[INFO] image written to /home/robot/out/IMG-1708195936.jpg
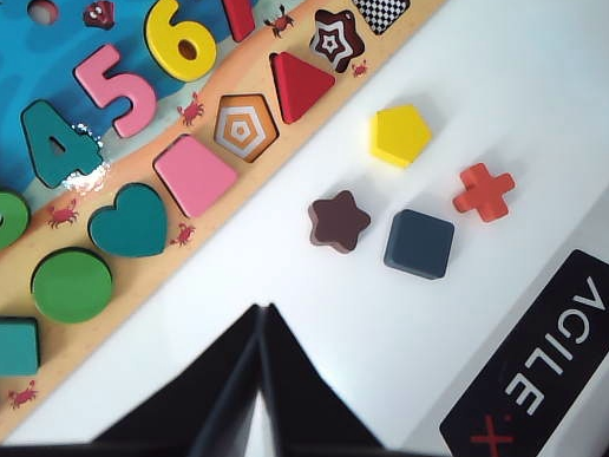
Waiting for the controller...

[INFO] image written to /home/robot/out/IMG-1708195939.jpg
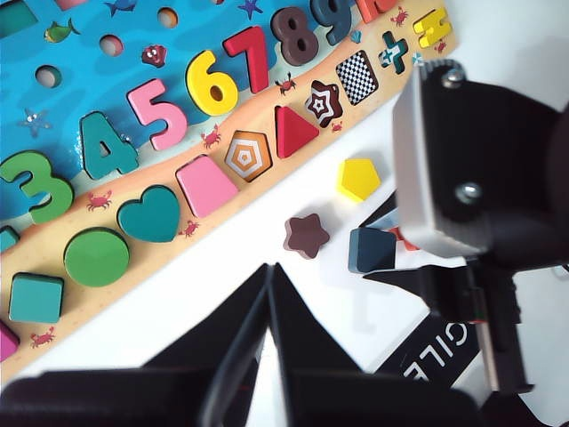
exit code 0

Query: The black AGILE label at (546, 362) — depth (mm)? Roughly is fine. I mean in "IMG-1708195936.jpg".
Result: I'd say 300 mm.
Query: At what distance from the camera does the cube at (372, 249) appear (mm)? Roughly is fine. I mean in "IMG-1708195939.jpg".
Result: About 246 mm from the camera.
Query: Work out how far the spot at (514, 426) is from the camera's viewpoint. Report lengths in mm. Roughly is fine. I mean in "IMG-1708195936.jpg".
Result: It's about 289 mm away.
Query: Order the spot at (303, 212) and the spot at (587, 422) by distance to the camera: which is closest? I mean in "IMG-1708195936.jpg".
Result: The nearer one is the spot at (303, 212).
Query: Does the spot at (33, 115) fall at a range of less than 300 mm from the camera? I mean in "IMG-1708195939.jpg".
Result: Yes
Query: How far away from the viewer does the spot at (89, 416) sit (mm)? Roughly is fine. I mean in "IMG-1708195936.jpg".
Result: It's roughly 213 mm from the lens.
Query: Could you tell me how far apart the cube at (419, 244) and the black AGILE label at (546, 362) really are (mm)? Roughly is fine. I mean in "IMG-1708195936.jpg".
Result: About 112 mm, straight-line.
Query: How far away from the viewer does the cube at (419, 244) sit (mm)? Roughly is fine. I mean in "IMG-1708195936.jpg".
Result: 257 mm from the camera.
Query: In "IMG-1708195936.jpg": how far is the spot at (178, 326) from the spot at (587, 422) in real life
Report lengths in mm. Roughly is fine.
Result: Roughly 236 mm in a straight line.
